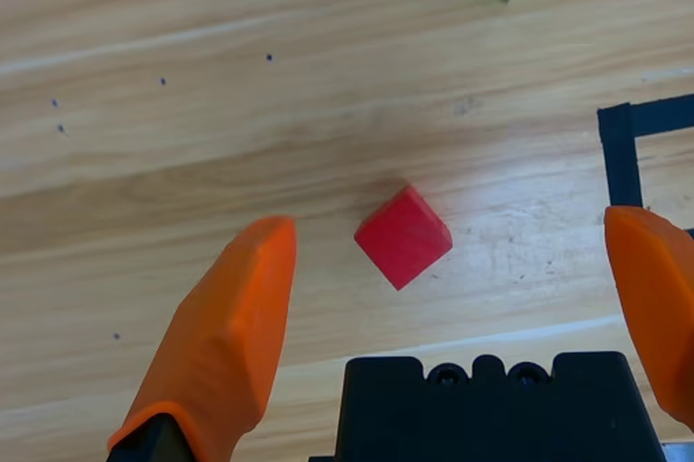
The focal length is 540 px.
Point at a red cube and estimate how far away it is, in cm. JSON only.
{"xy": [406, 237], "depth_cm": 29.7}
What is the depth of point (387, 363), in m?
0.08
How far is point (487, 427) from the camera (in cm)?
7.0
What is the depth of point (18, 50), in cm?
32.6
